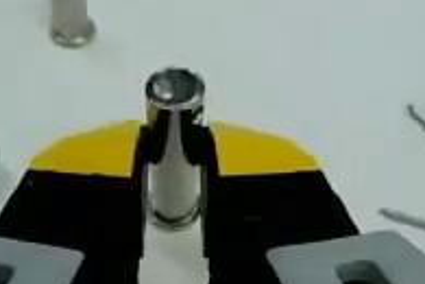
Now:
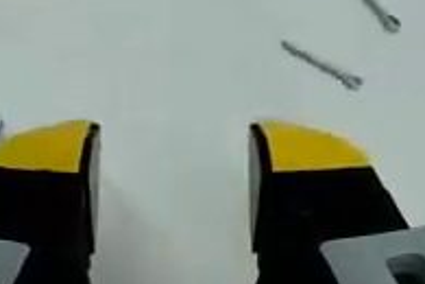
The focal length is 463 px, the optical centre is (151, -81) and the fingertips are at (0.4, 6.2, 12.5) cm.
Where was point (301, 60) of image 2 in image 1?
[400, 223]
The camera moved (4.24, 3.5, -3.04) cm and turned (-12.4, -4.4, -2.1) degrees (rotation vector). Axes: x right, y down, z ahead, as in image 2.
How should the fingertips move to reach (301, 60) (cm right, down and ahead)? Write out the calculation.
Same point in image 1: (400, 223)
Lens distortion: too large to triangulate
Depth by eye ≈ 17.9 cm
Right of the camera ≈ 6.2 cm
Down from the camera ≈ 5.8 cm
Offset = (right, down, depth) - fingertips = (6.2, 5.8, 17.9) - (0.4, 6.2, 12.5) = (5.8, -0.4, 5.4) cm
Between the fingers? no
